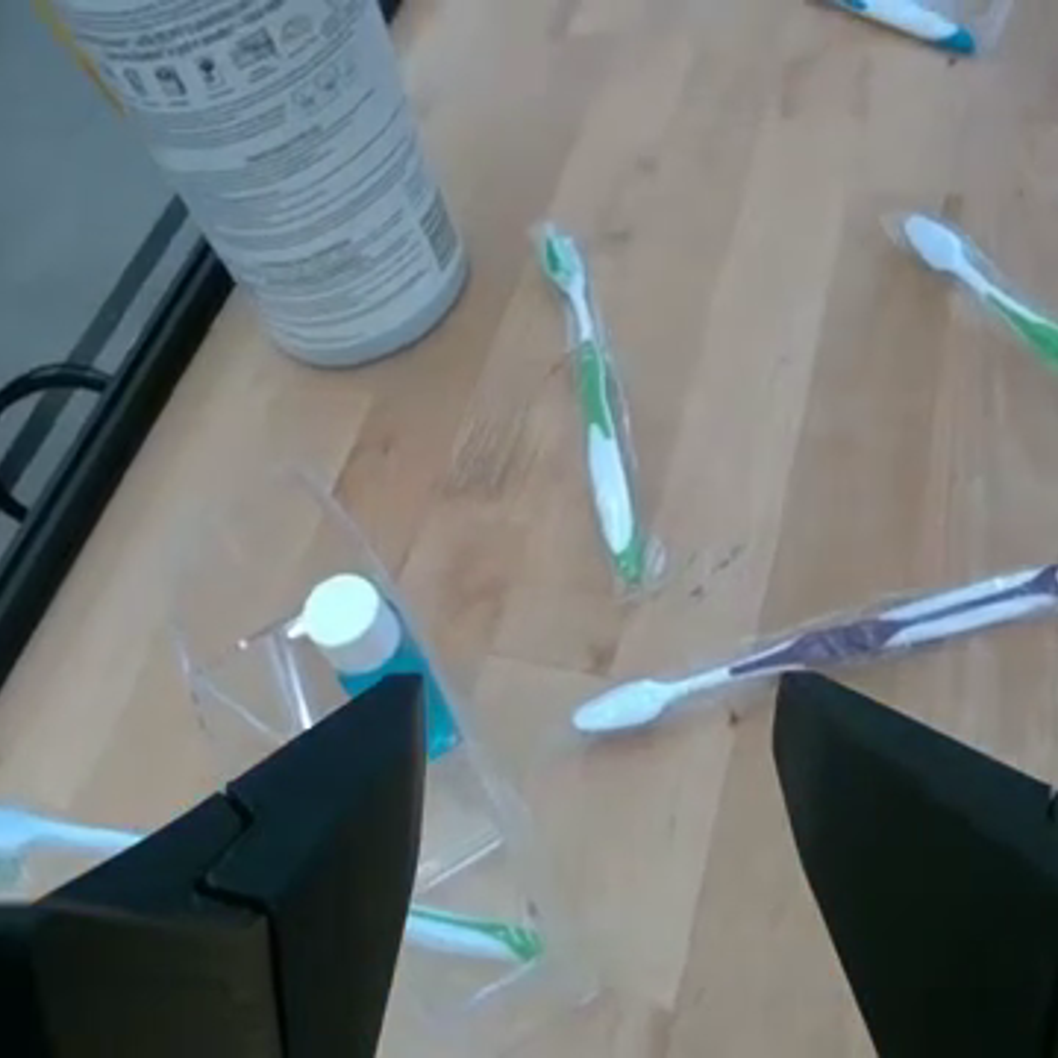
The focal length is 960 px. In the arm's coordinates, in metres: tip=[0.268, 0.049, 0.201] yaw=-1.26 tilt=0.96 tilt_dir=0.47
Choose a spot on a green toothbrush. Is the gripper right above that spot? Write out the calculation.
Green toothbrush: at (601, 392)
Going straight down, the gripper lands at: (701, 995)
Error right in the picture ~ -0.015 m
Error up in the picture ~ 0.224 m
Picture right, in the arm's axes = (cos(yaw), sin(yaw)) = (cos(-1.26), sin(-1.26)) = (0.306, -0.952)
Picture up, in the arm's axes = (-sin(yaw), cos(yaw)) = (0.952, 0.306)
Move = error right * picture right + error up * picture up = -0.015 * (0.306, -0.952) + 0.224 * (0.952, 0.306) = (0.209, 0.083) m
Goal = tip + move = (0.268, 0.049) + (0.209, 0.083) = (0.477, 0.132) m
Distance to move = sqrt(0.209**2 + 0.083**2) = 0.225 m
Lined up (within 0.02 m)? 0.225 >= 0.02, so no
